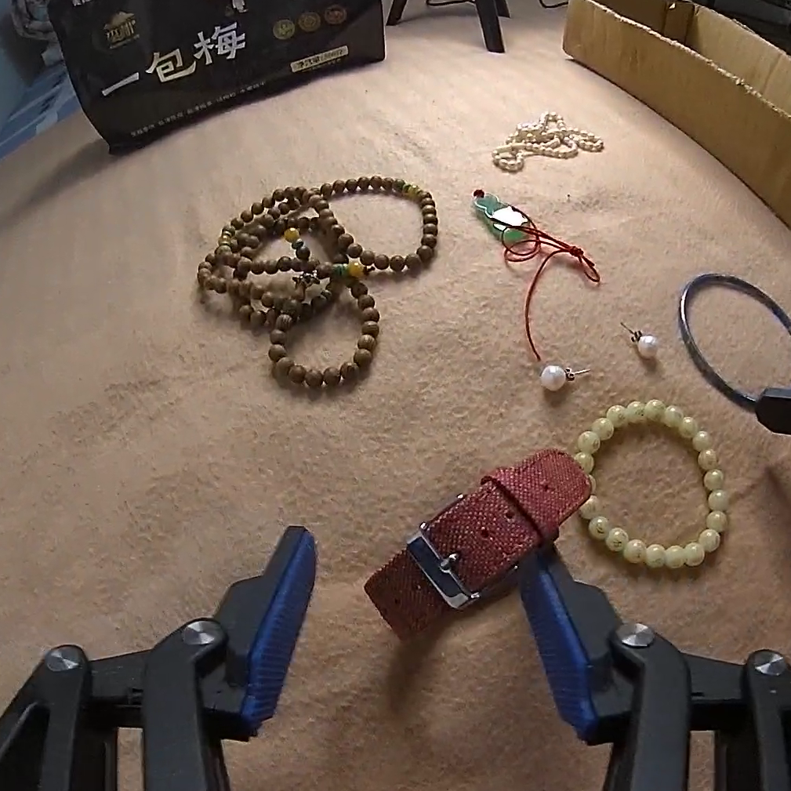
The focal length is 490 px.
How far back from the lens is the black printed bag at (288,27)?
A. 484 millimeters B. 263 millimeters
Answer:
B.
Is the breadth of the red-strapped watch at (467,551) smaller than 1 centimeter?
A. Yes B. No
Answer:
B.
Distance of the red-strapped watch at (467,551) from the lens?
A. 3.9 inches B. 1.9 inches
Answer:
A.
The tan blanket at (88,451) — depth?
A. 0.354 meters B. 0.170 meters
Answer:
B.
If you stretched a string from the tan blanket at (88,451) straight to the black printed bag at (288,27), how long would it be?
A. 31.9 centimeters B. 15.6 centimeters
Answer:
A.
